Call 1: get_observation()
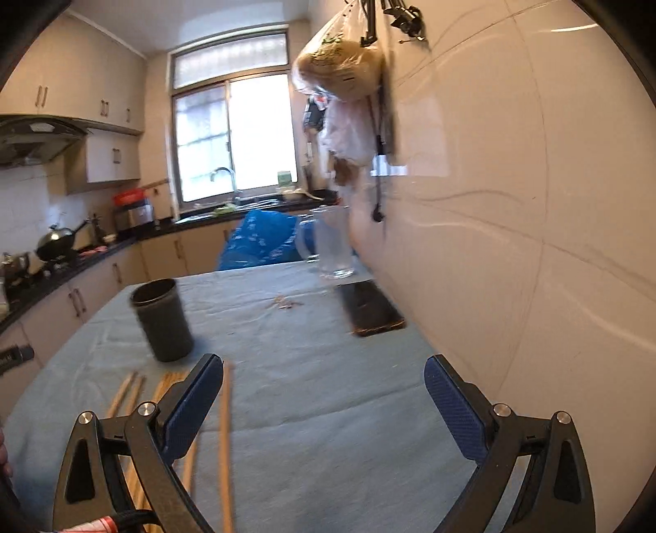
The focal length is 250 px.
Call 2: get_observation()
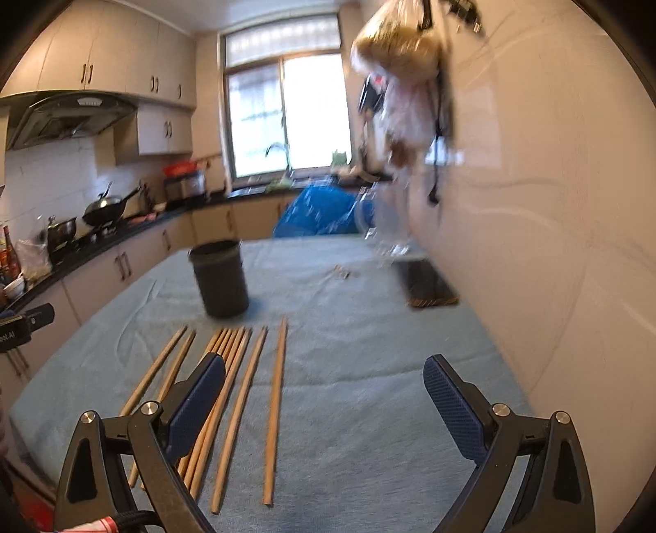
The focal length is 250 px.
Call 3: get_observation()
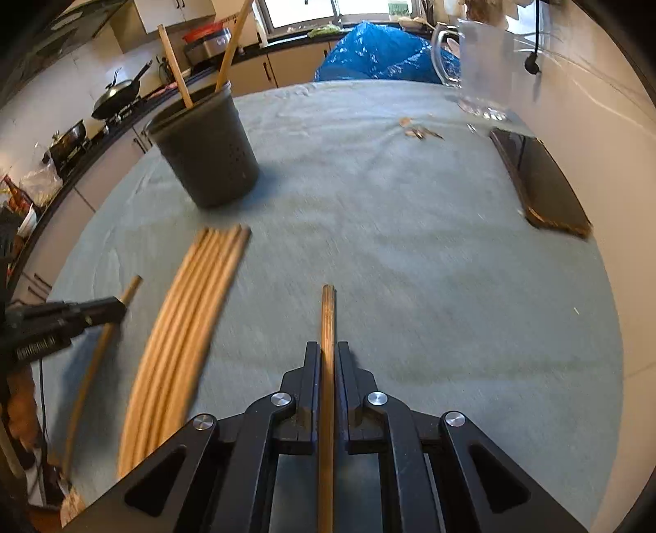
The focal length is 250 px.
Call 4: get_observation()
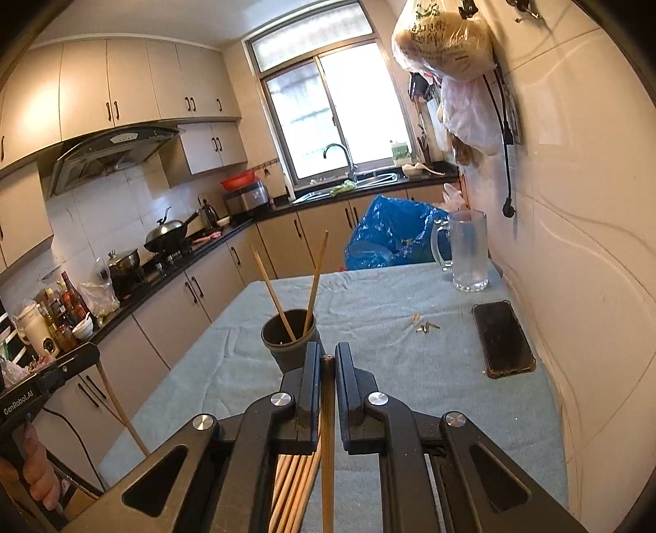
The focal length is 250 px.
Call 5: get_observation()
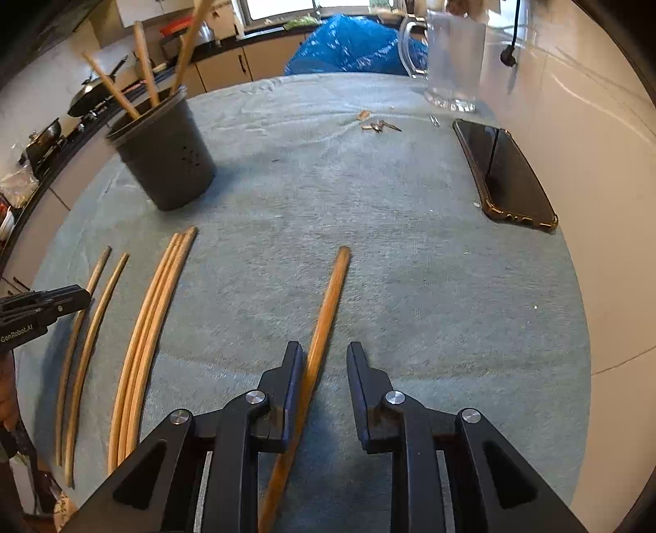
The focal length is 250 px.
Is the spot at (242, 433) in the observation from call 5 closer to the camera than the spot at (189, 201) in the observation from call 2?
Yes.

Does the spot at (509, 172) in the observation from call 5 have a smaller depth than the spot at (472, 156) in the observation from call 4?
Yes.

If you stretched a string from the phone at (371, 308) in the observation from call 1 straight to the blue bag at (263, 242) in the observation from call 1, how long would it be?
61.9 cm.

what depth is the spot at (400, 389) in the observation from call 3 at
11.2 cm.

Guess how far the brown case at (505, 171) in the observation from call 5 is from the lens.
17.2 cm.

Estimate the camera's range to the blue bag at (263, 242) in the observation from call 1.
90.2 cm.

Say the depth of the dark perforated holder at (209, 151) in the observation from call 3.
16.3 cm.

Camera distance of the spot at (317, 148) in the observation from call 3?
23.3 cm.

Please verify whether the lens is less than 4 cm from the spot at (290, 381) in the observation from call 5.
No.

